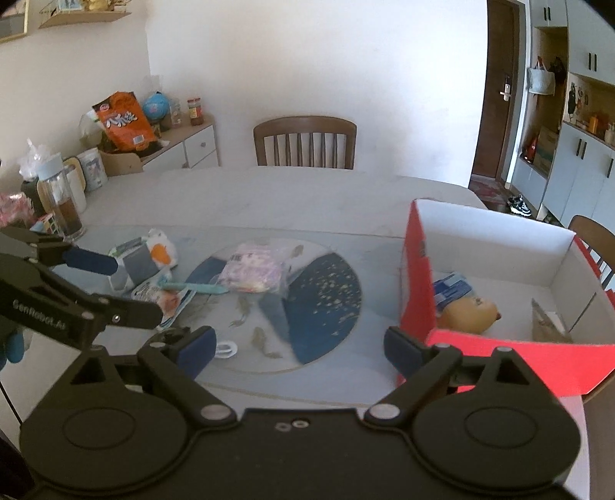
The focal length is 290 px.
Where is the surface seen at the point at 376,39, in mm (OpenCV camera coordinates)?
(321, -950, 912)

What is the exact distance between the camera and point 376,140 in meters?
1.217

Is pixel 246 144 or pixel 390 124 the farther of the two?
pixel 246 144

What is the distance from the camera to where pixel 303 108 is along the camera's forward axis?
1.176m

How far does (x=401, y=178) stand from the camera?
65.9 centimetres

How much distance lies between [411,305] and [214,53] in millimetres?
1373

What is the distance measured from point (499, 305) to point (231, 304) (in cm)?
36.4

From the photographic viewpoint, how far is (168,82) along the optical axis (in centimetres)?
113.9

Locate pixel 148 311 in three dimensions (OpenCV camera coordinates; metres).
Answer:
(-0.104, 0.033, 0.173)

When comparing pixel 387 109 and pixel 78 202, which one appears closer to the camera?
pixel 78 202

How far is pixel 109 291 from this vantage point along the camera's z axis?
0.375 meters

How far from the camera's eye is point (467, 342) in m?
0.178

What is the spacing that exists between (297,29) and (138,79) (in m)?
0.805

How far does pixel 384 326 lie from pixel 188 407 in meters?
0.295

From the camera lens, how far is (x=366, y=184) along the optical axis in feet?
2.052

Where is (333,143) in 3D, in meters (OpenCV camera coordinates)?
(0.145, -0.540, 1.220)

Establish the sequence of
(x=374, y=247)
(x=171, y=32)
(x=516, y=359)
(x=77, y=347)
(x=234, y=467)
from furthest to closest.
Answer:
(x=171, y=32) > (x=374, y=247) > (x=77, y=347) > (x=516, y=359) > (x=234, y=467)

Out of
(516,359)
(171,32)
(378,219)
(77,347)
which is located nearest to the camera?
(516,359)

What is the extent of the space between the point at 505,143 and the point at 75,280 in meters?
3.483

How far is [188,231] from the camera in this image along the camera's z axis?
1.627ft

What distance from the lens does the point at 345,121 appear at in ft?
3.708

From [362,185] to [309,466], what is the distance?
63.2 cm

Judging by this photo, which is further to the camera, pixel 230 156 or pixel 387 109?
pixel 230 156
